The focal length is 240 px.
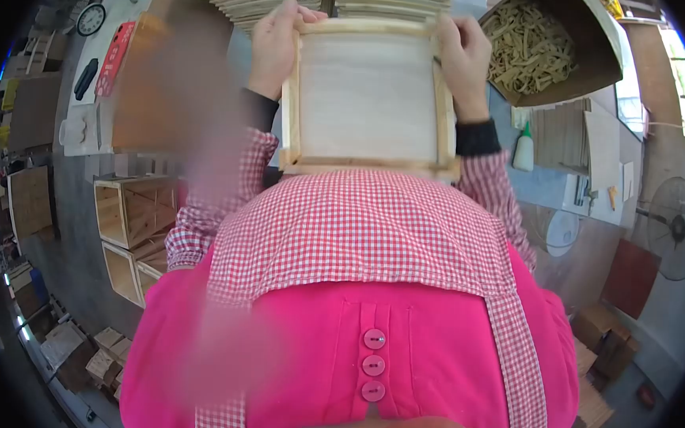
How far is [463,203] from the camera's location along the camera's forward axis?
19.5 cm

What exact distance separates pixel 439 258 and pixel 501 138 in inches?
24.50

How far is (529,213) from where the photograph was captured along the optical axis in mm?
1082

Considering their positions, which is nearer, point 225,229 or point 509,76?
point 225,229

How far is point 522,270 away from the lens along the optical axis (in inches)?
6.24

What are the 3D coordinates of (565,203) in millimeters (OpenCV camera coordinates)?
(813, -36, 611)

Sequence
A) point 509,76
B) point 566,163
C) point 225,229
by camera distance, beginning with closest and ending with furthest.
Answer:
point 225,229
point 566,163
point 509,76

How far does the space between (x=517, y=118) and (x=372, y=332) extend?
0.749 meters

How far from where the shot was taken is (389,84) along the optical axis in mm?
260

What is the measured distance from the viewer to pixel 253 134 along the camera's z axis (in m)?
0.252

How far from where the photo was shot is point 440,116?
0.258 m

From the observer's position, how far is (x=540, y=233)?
986 mm

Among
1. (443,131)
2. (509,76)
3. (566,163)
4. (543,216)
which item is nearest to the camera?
(443,131)

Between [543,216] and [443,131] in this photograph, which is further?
[543,216]

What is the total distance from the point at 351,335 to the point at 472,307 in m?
0.083

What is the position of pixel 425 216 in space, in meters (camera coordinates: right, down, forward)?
(0.060, 0.002, 0.170)

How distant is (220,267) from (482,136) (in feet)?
0.984

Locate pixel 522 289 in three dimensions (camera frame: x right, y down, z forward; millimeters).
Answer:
(139, 59, 145)

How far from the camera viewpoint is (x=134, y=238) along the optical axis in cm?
66.5

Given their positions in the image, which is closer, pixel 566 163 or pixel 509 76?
pixel 566 163

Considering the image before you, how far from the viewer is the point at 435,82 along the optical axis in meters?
0.250

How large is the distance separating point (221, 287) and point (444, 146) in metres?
0.266

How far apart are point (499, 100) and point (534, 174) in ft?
0.867
